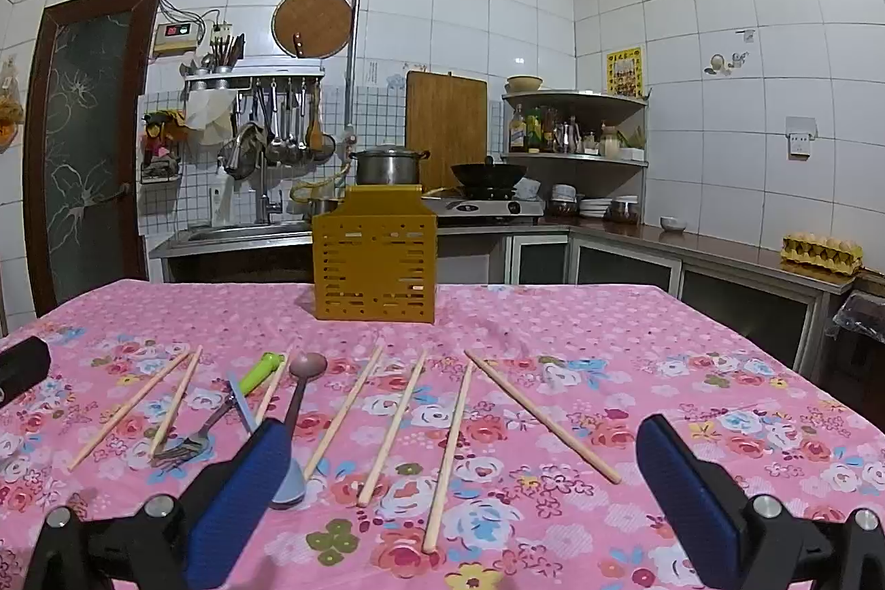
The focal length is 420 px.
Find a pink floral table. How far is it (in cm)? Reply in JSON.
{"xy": [664, 338], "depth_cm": 46.4}
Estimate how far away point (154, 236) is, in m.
1.40
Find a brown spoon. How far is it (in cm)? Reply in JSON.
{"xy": [303, 379], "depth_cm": 33.5}
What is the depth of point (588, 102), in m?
1.90
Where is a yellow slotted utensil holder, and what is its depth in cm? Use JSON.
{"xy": [375, 265], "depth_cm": 49.6}
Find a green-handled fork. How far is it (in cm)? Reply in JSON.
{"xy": [215, 416], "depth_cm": 27.3}
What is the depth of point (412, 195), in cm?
55.1
